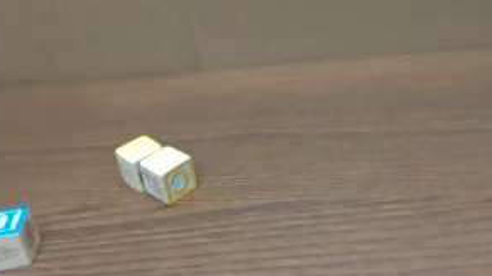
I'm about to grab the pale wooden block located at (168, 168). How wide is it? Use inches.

1.7 inches

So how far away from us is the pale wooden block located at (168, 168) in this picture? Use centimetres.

42.4 centimetres

